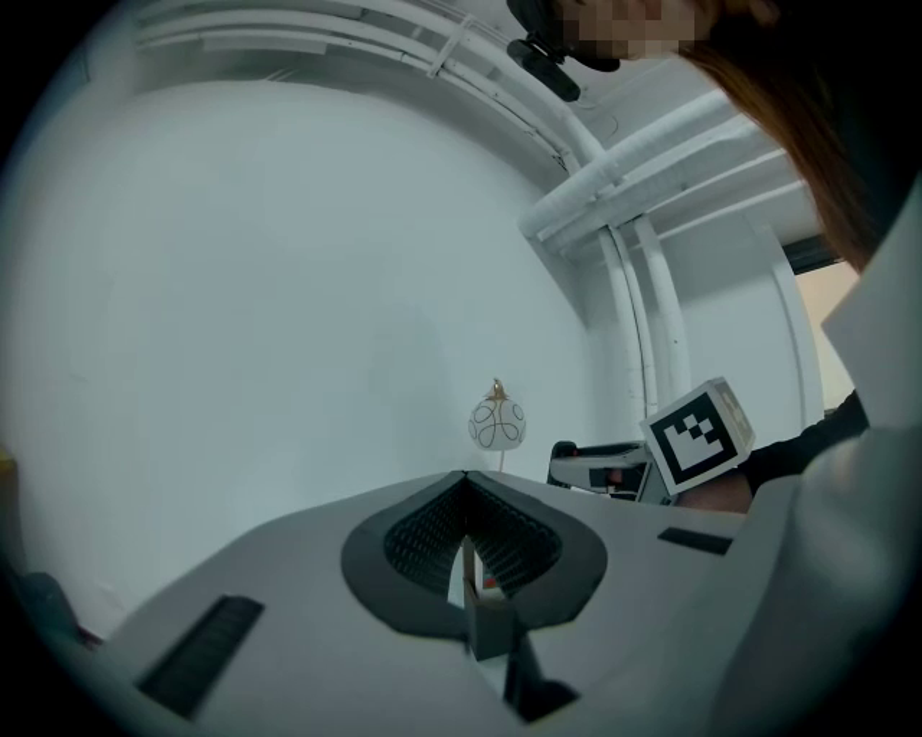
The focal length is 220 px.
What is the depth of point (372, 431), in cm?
51.3
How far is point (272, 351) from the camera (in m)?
0.413
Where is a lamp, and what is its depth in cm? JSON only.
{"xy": [497, 422], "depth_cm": 43.4}
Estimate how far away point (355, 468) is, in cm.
47.4
